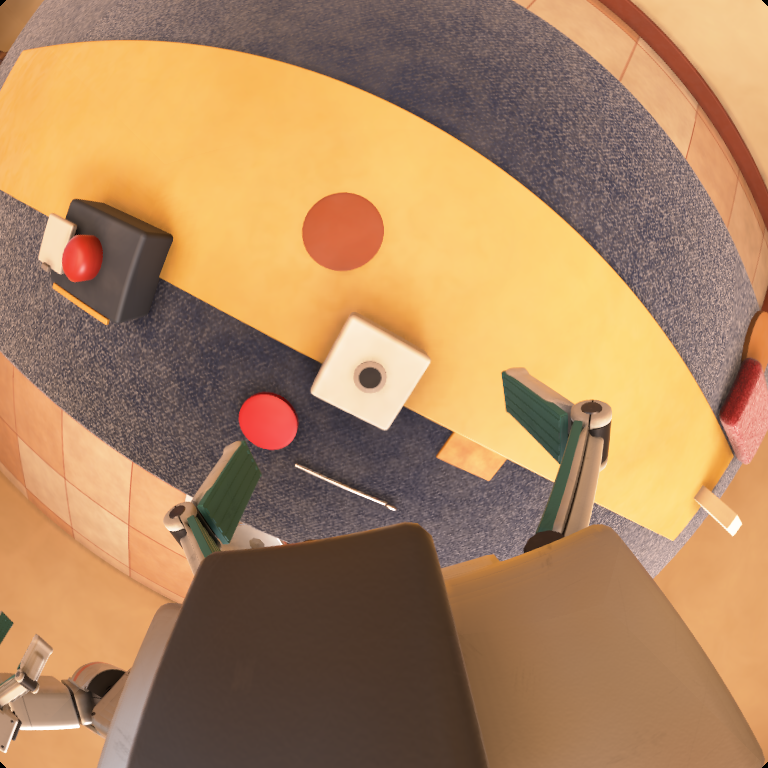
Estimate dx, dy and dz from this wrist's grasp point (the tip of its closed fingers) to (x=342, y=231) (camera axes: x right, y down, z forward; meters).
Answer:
(-0.035, -0.170, 0.116)

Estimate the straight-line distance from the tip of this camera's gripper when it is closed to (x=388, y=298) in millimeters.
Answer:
180

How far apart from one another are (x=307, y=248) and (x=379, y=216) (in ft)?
0.251

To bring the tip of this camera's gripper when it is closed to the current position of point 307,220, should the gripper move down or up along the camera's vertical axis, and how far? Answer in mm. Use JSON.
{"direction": "up", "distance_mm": 181}

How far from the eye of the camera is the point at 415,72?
23.4 centimetres

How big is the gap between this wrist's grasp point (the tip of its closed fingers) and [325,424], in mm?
204

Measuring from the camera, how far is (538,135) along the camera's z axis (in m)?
0.263

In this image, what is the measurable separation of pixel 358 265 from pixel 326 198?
75 millimetres

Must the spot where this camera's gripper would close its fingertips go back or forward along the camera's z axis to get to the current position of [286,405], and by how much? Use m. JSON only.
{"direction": "forward", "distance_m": 0.173}

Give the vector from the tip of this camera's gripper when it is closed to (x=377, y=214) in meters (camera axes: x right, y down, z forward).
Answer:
(-0.001, -0.186, 0.113)

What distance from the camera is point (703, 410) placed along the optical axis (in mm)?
402

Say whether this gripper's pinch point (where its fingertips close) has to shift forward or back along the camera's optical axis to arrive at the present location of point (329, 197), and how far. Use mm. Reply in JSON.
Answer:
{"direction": "forward", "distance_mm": 104}

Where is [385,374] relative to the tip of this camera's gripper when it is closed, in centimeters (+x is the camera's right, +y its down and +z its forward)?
(0.6, -3.2, 13.8)

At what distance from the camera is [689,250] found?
12.19 inches

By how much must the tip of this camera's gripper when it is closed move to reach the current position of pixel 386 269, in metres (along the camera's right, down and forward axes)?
(0.007, -0.135, 0.134)

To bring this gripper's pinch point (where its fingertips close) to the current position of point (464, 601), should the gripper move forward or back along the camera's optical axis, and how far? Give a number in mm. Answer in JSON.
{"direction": "back", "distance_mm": 130}

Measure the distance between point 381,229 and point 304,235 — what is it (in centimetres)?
7.5

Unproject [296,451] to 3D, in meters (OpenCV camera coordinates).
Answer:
(-0.105, 0.081, 0.374)

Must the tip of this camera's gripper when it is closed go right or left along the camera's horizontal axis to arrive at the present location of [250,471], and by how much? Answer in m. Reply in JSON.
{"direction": "left", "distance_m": 0.068}

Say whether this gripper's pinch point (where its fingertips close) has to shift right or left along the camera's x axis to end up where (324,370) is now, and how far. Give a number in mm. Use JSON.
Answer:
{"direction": "left", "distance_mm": 52}
